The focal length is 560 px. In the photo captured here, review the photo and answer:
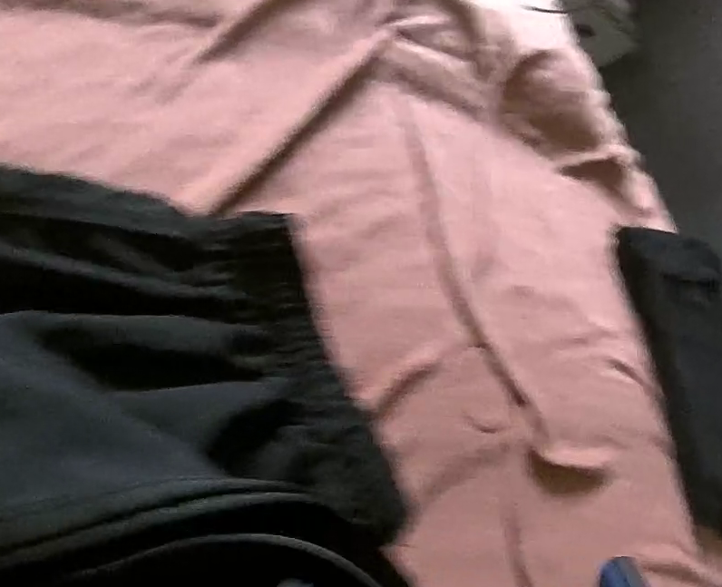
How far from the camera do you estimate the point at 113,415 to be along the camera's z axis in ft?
0.408

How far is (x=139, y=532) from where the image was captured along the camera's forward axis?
0.298ft

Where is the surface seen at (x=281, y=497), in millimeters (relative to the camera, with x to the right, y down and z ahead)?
(-17, 41, 108)

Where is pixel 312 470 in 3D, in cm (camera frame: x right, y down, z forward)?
(-1.6, 5.4, 16.6)

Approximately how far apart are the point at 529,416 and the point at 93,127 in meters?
0.272

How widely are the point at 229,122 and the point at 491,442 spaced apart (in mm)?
211

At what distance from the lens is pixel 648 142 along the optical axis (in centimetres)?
138.5

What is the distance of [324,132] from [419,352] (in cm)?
13.5

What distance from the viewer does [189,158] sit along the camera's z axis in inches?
9.56

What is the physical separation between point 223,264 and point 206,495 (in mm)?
96

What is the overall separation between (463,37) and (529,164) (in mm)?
125

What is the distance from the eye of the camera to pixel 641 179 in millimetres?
646

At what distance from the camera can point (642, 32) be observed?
139.3cm

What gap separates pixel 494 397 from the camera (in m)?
0.289

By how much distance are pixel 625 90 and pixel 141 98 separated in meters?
1.555

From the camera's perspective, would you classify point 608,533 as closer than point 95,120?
No

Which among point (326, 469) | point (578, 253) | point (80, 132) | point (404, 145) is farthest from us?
point (578, 253)

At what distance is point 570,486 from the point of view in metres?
0.300

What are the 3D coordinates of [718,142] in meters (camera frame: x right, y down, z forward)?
(0.900, -0.450, 1.221)

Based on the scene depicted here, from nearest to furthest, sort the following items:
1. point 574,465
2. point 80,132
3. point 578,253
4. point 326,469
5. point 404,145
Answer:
point 326,469, point 80,132, point 574,465, point 404,145, point 578,253

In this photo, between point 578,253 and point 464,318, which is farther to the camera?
point 578,253

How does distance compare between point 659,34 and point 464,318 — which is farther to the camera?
point 659,34

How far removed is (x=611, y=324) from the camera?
1.372ft
